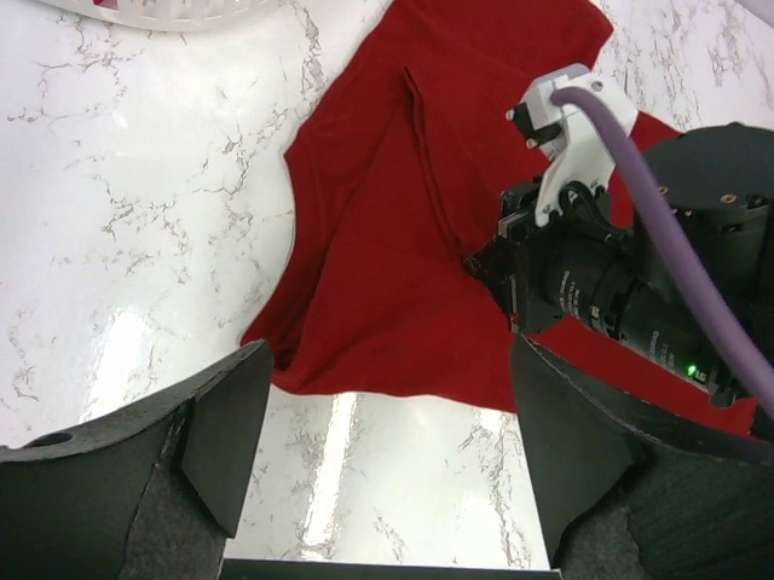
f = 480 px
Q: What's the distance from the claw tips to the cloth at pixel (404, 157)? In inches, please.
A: roughly 10.6 inches
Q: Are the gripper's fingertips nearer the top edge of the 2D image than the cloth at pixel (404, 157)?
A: no
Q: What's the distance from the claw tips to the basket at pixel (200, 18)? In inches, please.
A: roughly 12.3 inches
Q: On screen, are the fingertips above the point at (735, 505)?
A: yes
